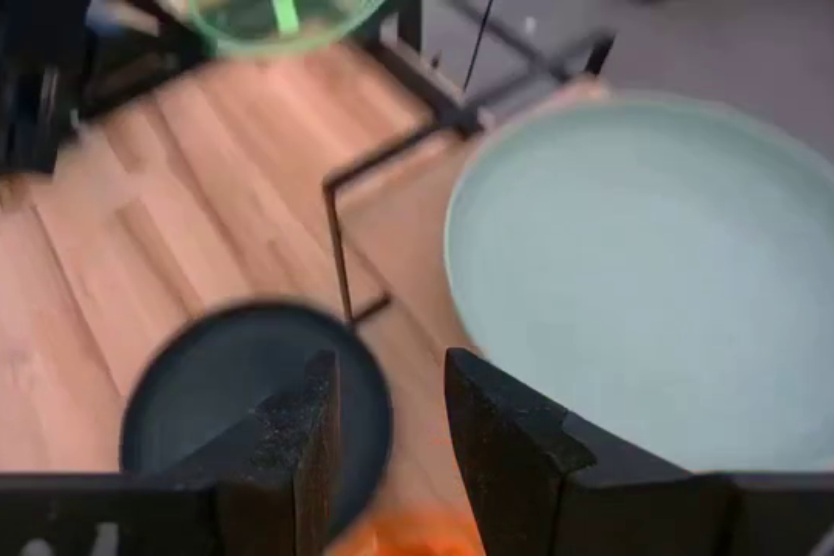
side shift to align with the black plate at [235, 357]: 10.2 cm to the left
the black plate at [235, 357] forward offset from the gripper tips along the gripper's pointing direction: 25.8 cm
L/R of the green plate at [647, 238] w.r.t. gripper: right
approach-axis distance from fingertips to the green plate at [647, 238]: 15.4 cm
